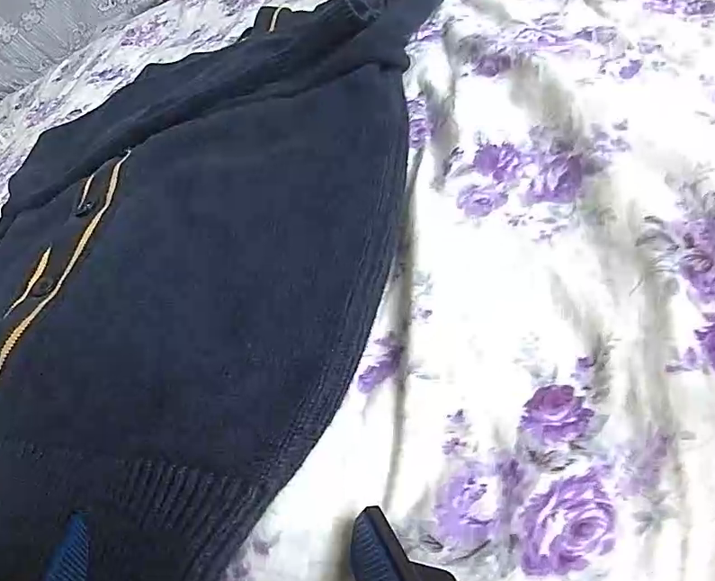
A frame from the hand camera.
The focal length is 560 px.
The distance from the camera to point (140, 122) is 30.5 centimetres.
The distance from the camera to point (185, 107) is 29.0 centimetres.
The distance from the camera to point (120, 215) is 23.6 centimetres.
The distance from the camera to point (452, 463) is 11.6 centimetres.
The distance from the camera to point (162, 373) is 15.2 centimetres.
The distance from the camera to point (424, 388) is 13.2 centimetres.
